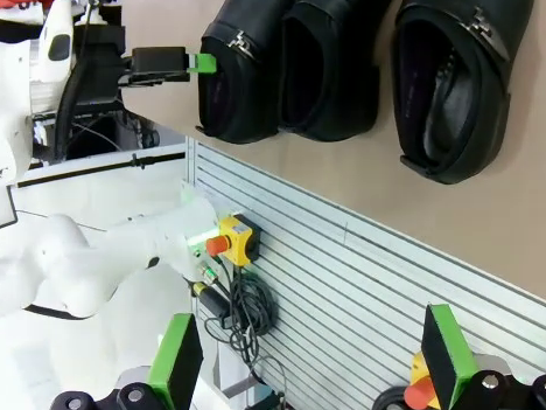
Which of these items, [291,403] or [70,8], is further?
[291,403]

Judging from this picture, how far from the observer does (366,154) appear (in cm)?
44.3

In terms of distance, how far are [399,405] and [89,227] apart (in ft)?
3.006

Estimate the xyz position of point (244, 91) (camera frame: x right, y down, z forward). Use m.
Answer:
(-0.033, -0.126, 0.460)

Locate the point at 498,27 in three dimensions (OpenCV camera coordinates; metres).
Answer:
(0.157, -0.125, 0.249)

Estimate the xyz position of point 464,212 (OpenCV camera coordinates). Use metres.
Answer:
(0.178, 0.007, 0.366)

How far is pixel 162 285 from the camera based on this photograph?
4.567 ft

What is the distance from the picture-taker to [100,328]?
1.251 metres

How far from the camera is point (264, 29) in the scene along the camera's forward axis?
445mm

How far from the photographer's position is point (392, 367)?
2.174 feet

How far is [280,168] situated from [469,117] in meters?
0.317

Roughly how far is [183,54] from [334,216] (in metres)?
0.365

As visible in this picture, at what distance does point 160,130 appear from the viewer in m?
2.973

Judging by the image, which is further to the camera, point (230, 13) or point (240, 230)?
point (240, 230)

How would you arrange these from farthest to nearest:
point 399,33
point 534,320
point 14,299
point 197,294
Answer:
1. point 197,294
2. point 14,299
3. point 534,320
4. point 399,33

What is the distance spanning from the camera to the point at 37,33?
5.118 ft

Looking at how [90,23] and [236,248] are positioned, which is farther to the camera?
[236,248]

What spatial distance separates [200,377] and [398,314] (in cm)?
75.1

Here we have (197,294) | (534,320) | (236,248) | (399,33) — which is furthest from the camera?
(197,294)

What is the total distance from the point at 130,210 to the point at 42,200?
26.5cm

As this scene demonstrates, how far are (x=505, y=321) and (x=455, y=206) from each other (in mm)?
233

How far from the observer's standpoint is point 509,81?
287 millimetres

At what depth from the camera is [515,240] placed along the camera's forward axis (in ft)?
1.087
